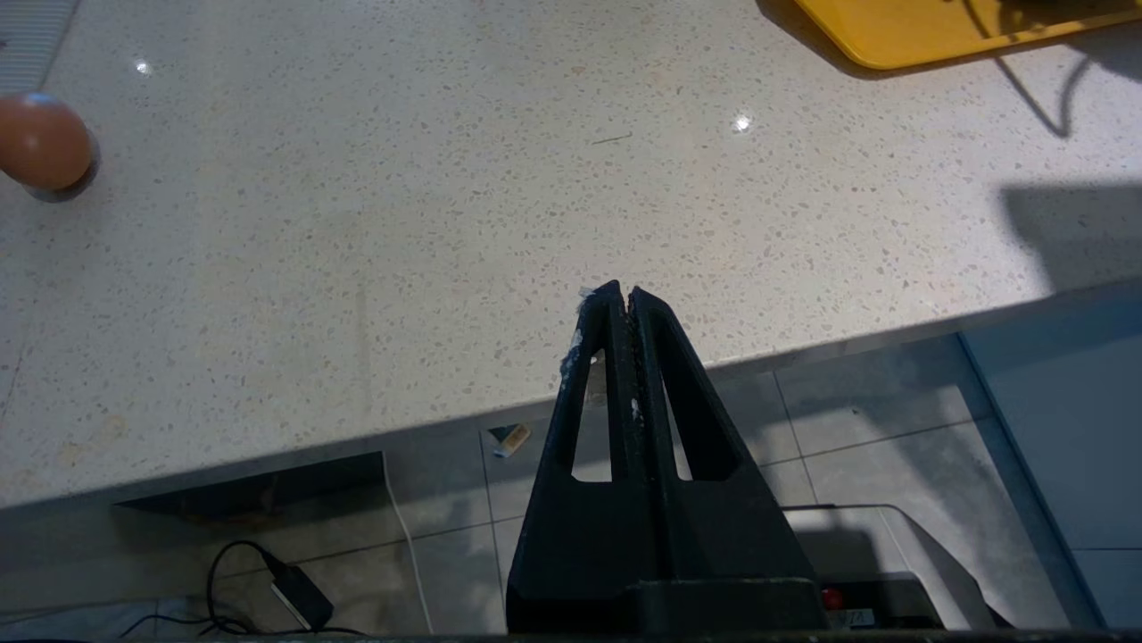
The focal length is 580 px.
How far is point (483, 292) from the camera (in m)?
0.313
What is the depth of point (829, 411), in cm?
116.6
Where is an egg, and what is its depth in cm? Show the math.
Pixel: (44, 141)
Edge pixels: (47, 96), (47, 191)
Size in pixels = 191 − 96 = 95 px
Real size ≈ 5.3 cm
Distance from the camera = focal length × real size / size in pixels = 580 × 5.3 / 95 = 32.4 cm
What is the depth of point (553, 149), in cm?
35.0
